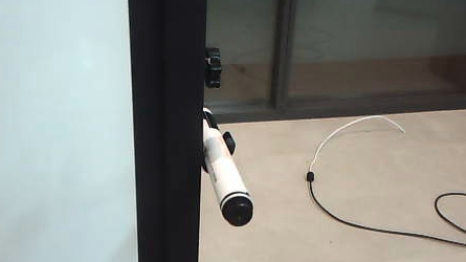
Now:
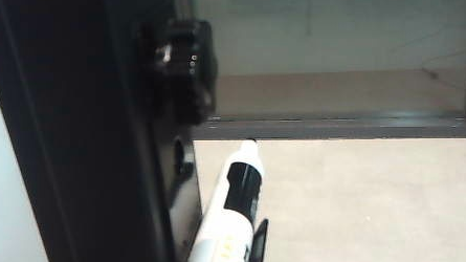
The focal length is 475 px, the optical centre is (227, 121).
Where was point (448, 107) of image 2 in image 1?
[255, 96]
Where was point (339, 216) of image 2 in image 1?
hidden
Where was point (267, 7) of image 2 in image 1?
hidden
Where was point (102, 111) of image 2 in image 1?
[194, 83]
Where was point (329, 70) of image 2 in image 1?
hidden
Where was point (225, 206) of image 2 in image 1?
[209, 129]
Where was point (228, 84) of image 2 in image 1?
hidden
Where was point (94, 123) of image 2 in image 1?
[190, 87]
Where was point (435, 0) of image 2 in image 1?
[242, 5]
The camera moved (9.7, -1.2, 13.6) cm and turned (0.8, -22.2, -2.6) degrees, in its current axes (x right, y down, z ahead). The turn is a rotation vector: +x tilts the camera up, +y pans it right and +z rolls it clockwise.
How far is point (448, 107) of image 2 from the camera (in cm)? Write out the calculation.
Match in image 1: (255, 96)
Lens distortion: small
With the camera's turn undone = (255, 96) rotated by (-0.8, 22.2, 2.6) degrees = (455, 106)
Parallax in x = 455 - 448 = 7 px, too small to triangulate
Depth by eye ≈ 173.2 cm
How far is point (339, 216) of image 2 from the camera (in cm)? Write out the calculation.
Match in image 1: hidden, so can't triangulate
Depth by eye ≈ 141.5 cm
